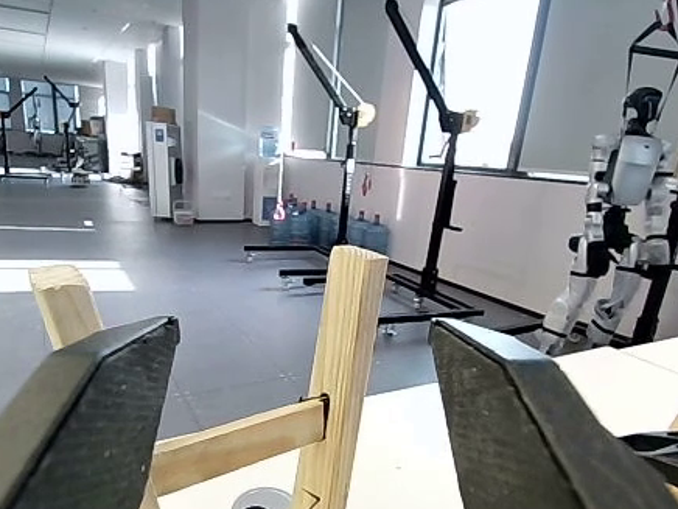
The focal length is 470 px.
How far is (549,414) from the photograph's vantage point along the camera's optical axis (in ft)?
0.21

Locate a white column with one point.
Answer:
[220,89]

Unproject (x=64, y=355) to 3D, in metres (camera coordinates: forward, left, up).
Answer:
(0.067, 0.040, -0.015)

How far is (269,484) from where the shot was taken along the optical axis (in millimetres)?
395

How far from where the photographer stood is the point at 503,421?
0.07 meters

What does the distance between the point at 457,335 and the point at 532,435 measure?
0.109 ft

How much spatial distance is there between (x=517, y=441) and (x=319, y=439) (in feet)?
0.74

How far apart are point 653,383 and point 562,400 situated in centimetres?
74.8

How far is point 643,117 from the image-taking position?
1.96m

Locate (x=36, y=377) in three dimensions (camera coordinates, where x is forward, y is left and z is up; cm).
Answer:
(6.2, 4.2, -1.7)

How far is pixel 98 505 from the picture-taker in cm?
6.4

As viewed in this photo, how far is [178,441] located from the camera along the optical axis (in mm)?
220

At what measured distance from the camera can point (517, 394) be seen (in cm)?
6.7

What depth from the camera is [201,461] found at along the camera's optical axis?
223 mm
